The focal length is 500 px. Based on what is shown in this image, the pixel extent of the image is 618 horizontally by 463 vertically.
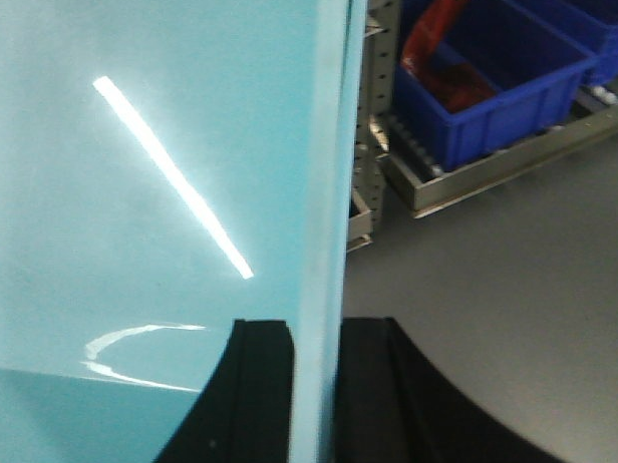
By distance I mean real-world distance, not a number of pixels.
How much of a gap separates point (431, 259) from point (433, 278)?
1.61 inches

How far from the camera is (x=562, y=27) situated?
113.3 centimetres

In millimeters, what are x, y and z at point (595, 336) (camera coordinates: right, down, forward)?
(574, 210, 1006)

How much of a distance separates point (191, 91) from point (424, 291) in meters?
0.888

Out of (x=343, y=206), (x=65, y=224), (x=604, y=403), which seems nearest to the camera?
(x=343, y=206)

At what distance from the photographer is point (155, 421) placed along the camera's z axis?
0.252 meters

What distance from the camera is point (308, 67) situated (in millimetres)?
225

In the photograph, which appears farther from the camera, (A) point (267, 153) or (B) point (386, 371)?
(A) point (267, 153)

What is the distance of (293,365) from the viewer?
0.325 ft

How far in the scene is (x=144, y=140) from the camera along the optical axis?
0.227 meters

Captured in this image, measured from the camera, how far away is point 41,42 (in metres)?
0.216

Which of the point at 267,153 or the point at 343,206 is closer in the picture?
the point at 343,206

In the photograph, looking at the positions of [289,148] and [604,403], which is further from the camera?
[604,403]

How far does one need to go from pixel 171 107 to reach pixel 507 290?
94.7 cm

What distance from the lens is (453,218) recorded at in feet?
3.510

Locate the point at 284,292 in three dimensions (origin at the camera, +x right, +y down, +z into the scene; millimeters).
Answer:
(-12, 30, 242)

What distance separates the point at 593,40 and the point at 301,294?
46.17 inches

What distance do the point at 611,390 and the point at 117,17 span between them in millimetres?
1109

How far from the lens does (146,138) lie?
227 millimetres

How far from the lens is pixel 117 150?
0.224 metres

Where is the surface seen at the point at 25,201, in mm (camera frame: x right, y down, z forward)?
(-129, -14, 228)

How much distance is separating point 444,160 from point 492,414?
0.841 m

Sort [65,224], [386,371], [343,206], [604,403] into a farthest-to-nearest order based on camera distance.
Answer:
[604,403] > [65,224] > [343,206] > [386,371]
